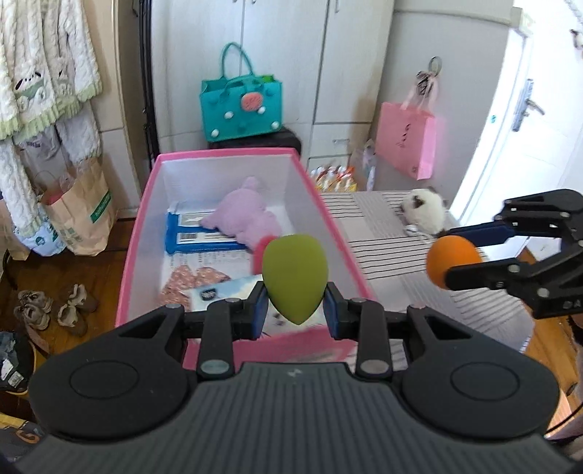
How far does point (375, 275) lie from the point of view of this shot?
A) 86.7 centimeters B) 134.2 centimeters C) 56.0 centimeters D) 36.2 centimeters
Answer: D) 36.2 centimeters
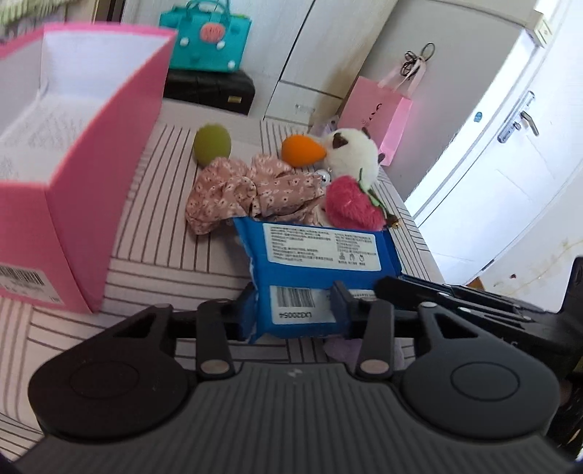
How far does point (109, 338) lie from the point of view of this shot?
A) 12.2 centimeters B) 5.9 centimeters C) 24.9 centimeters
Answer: B) 5.9 centimeters
